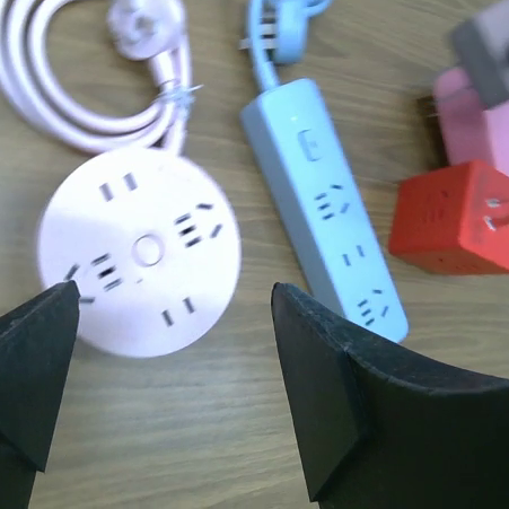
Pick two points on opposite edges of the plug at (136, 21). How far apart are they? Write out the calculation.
Actual size: about 3.9 cm
Opposite edges: (111, 32), (182, 3)
Size in pixels = sqrt((182 - 111)^2 + (32 - 3)^2) = 77 px
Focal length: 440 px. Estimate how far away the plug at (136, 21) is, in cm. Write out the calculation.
Distance = focal length * actual size / size in pixels = 440 * 3.9 / 77 = 22.3 cm
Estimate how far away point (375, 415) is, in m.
0.07
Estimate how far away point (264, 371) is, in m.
0.26
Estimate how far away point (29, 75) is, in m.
0.22
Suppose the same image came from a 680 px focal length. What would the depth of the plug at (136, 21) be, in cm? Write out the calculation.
Distance = focal length * actual size / size in pixels = 680 * 3.9 / 77 = 34.4 cm
